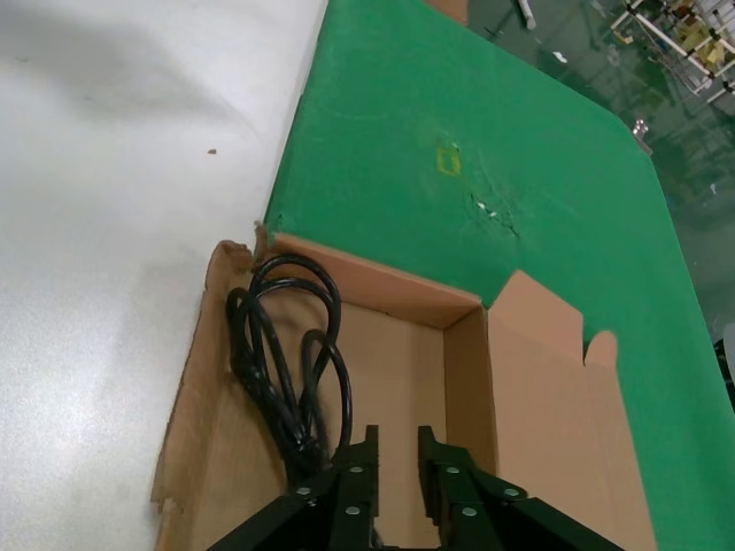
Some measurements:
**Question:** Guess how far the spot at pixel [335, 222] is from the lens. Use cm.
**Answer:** roughly 39.8 centimetres

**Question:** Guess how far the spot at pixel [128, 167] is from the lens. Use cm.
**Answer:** roughly 33.9 centimetres

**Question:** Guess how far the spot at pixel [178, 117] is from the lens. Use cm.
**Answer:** roughly 37.9 centimetres

